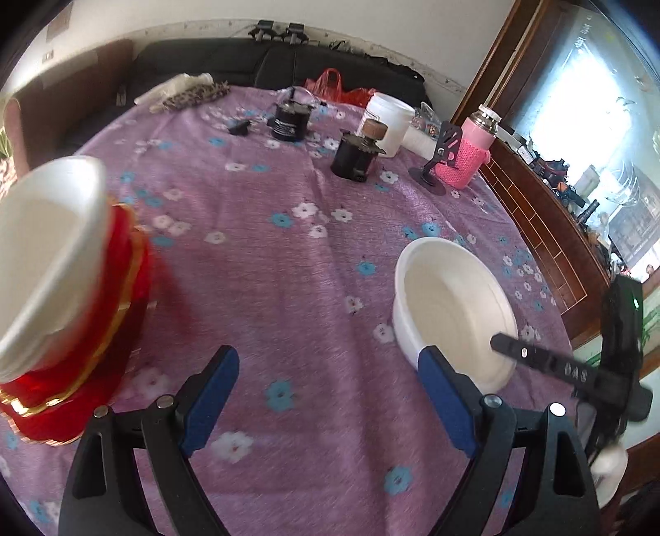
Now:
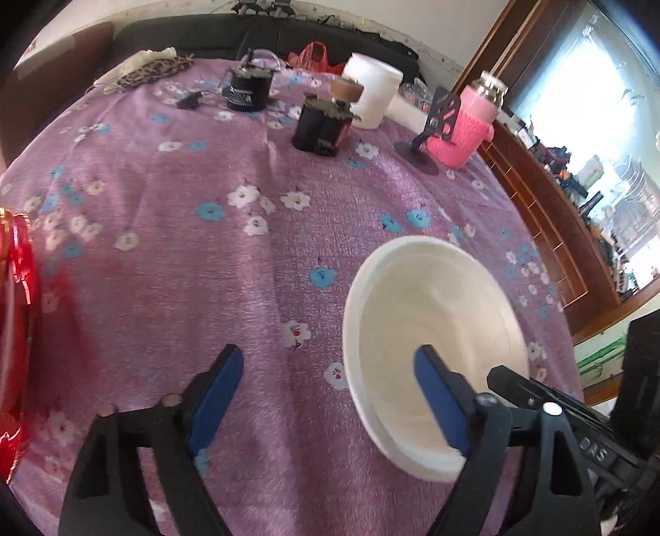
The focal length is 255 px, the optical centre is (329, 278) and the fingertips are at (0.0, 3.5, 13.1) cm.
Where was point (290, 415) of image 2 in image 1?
[353, 358]
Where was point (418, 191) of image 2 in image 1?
[429, 209]
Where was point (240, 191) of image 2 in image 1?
[302, 206]
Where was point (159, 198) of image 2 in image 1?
[237, 207]
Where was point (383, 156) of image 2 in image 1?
[401, 181]
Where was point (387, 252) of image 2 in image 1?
[414, 247]
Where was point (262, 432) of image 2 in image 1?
[334, 370]
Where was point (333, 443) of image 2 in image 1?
[383, 379]
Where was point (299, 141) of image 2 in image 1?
[338, 169]
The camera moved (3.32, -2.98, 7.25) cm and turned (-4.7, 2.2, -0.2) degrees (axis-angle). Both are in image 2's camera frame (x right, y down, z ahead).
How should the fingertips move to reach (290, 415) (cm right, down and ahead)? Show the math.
Same point in image 1: (353, 358)
Lens distortion: too large to triangulate
Estimated depth ≈ 12.7 cm
Right of the camera ≈ -2.2 cm
Down from the camera ≈ 7.7 cm
Offset = (right, down, depth) − fingertips = (-2.2, 7.7, 12.7) − (0.0, 3.5, 13.1) = (-2.2, 4.2, -0.4) cm
Would the fingertips close on that exact spot? no
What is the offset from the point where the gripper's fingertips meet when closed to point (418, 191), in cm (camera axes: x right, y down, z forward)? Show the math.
Same point in image 1: (429, 209)
Lens distortion: small
With the camera's turn undone = (429, 209) rotated by (4.7, -2.2, 0.2) degrees = (421, 188)
Disparity in x = 421 − 418 = 3 px, too small to triangulate
Estimated depth ≈ 26.3 cm
Right of the camera ≈ 10.0 cm
Down from the camera ≈ -9.8 cm
Offset = (right, down, depth) − fingertips = (10.0, -9.8, 26.3) − (0.0, 3.5, 13.1) = (10.0, -13.3, 13.2) cm
Would the fingertips close on that exact spot? no
